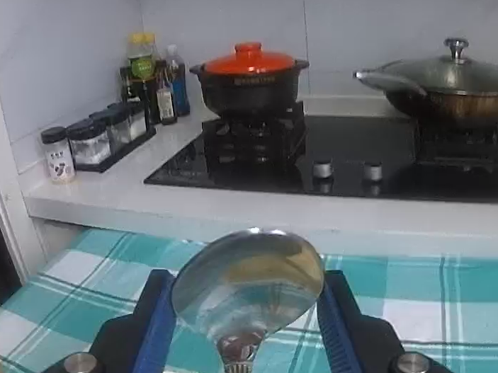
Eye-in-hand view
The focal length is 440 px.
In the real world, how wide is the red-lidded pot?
approximately 7.8 in
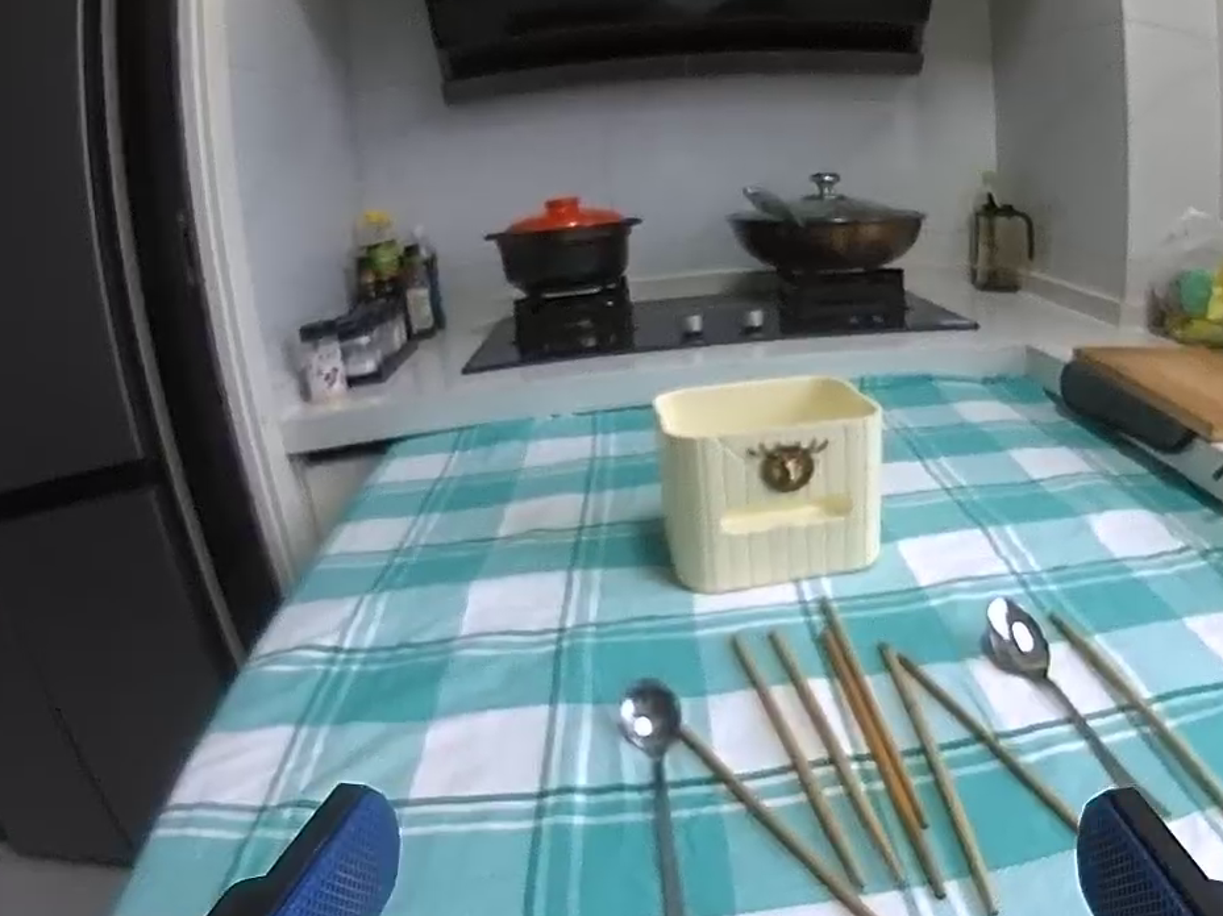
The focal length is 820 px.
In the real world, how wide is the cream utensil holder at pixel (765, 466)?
approximately 6.2 in
